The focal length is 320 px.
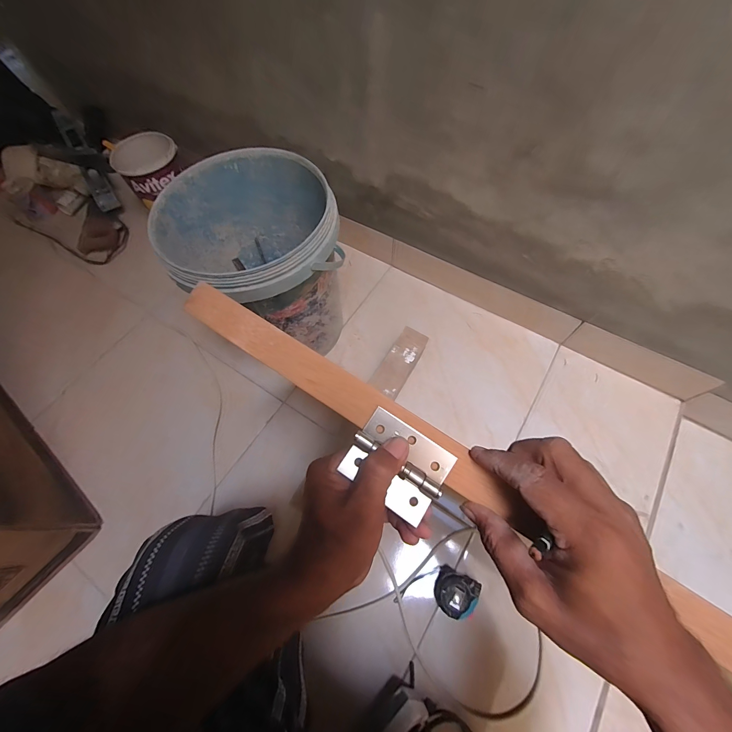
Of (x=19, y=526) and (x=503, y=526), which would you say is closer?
(x=503, y=526)

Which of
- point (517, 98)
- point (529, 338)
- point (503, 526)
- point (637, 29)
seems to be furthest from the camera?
point (529, 338)

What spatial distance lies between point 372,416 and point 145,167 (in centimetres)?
105.3

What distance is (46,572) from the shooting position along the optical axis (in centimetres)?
63.0

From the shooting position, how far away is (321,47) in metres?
0.573

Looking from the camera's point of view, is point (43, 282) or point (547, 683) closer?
point (547, 683)

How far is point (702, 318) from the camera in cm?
59.1

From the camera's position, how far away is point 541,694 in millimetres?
550

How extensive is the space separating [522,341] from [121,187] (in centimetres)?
132.5

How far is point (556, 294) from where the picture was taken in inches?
28.63

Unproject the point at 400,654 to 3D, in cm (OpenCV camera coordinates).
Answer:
(6.1, 50.9, 56.6)

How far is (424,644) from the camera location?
571mm

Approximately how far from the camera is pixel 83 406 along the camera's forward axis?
82.5 cm

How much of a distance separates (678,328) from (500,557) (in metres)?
0.696

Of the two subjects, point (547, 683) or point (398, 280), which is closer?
point (547, 683)

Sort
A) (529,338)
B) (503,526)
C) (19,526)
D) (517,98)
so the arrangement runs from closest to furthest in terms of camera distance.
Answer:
(503,526), (517,98), (19,526), (529,338)

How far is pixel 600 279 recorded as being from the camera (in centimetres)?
62.3

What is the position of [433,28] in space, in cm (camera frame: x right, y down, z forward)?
(10.0, -50.2, 47.7)

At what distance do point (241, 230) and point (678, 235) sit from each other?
0.808 metres

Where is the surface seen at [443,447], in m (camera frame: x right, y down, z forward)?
(0.062, 0.065, 0.257)

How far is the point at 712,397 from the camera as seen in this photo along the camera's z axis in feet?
2.267

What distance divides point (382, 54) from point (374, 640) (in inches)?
40.12

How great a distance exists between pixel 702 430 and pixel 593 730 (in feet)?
2.111
